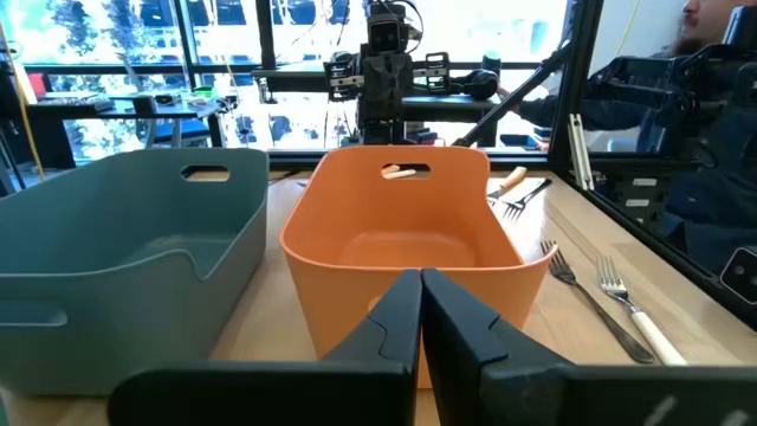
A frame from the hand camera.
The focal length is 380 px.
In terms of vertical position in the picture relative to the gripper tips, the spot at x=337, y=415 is further down.
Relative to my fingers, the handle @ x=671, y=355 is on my right.
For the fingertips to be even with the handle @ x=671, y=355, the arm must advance 6.3in.
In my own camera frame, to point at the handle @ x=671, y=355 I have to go down.
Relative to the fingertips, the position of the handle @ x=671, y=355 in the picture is lower.
